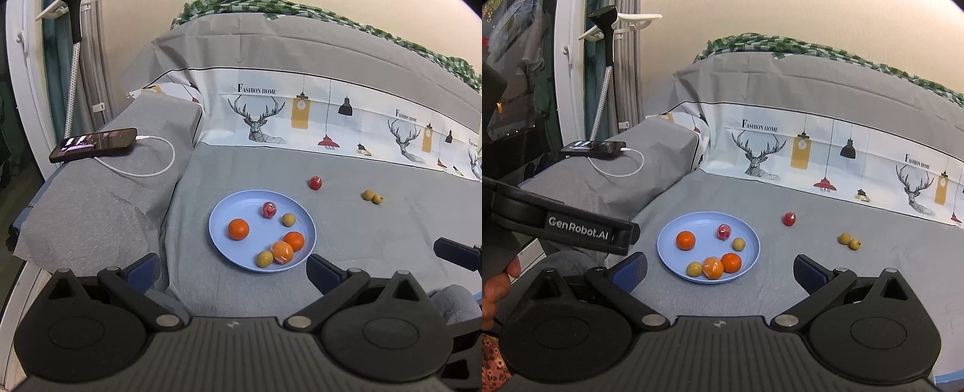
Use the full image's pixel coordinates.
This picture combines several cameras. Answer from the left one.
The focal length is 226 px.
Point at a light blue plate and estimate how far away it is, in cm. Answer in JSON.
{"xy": [238, 198], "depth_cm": 46.2}
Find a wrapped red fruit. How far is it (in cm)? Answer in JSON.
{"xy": [268, 209], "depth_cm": 43.1}
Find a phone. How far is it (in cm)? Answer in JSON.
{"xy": [93, 144], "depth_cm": 30.8}
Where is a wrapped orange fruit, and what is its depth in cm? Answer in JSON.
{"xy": [283, 252], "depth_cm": 35.3}
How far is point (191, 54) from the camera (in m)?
0.61
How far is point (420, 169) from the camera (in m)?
0.63
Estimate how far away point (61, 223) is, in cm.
20.9
